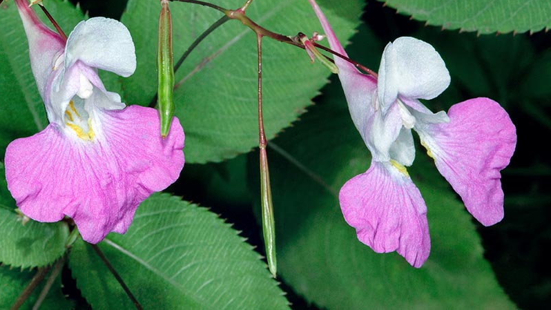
longest dimension the pink lower petal @ (95, 170)
(Unit: centimetres) Leave out the unit. 2.5
